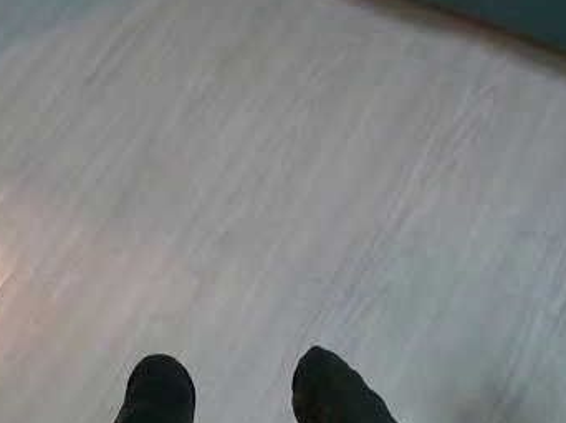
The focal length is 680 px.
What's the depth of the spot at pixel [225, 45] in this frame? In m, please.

0.841 m

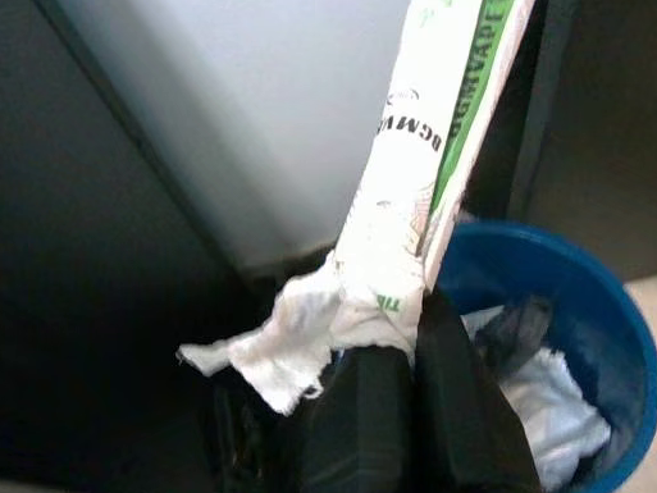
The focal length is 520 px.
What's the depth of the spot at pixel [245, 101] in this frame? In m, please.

0.621 m

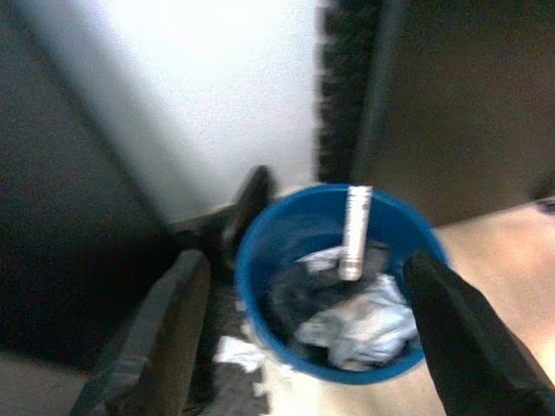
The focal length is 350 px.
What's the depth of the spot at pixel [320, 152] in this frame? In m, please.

0.713 m

